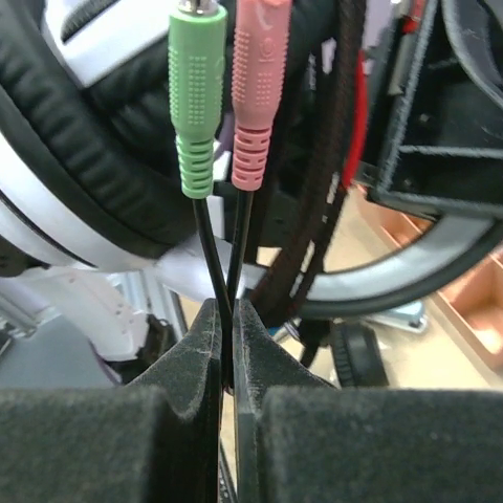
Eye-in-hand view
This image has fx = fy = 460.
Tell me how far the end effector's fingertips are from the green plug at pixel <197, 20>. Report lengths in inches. It measures 3.7 in.
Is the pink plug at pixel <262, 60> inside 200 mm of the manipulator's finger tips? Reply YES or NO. YES
